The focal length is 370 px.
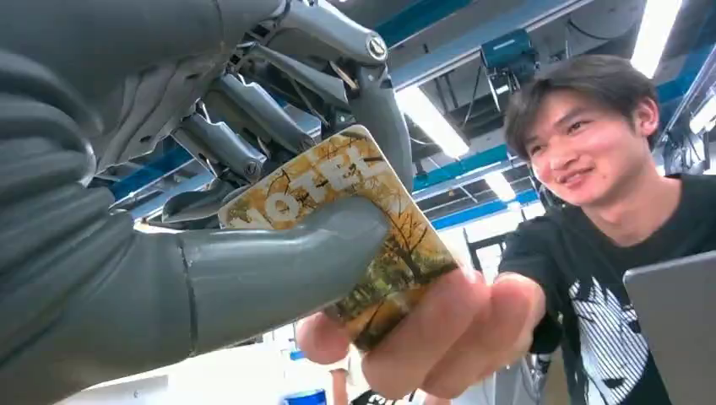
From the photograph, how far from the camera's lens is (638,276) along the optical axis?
0.177m

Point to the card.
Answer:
[410, 234]
